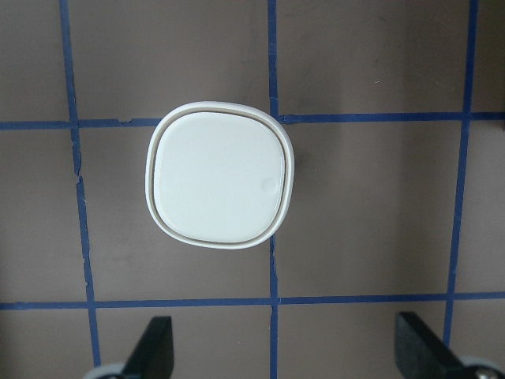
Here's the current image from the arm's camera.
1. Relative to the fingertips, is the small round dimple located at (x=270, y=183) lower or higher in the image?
higher
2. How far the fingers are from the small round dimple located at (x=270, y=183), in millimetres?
171 millimetres
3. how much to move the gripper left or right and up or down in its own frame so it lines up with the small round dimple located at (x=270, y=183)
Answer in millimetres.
1 millimetre right; 49 millimetres up
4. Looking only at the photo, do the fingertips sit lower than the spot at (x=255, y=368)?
no
